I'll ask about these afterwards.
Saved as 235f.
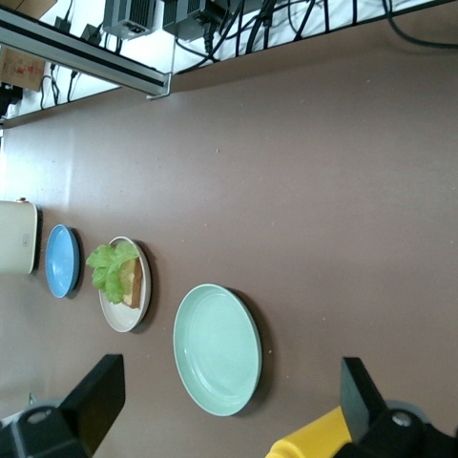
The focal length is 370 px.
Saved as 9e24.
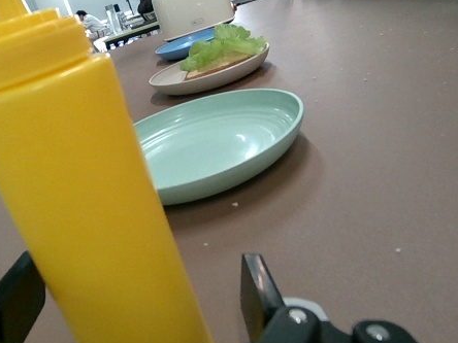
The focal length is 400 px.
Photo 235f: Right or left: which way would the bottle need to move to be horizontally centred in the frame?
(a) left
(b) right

(a) left

